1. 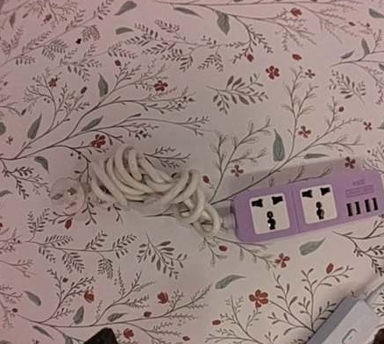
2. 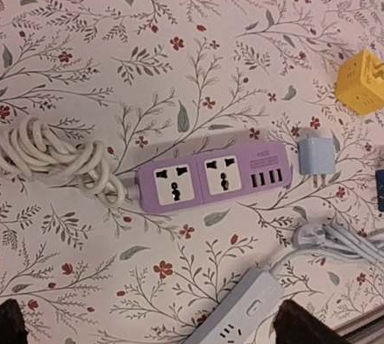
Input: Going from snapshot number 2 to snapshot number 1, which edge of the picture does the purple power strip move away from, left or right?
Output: left
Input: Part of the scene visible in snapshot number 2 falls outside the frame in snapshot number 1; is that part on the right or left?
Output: right
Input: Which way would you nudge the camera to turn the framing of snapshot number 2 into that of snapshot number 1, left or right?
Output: left
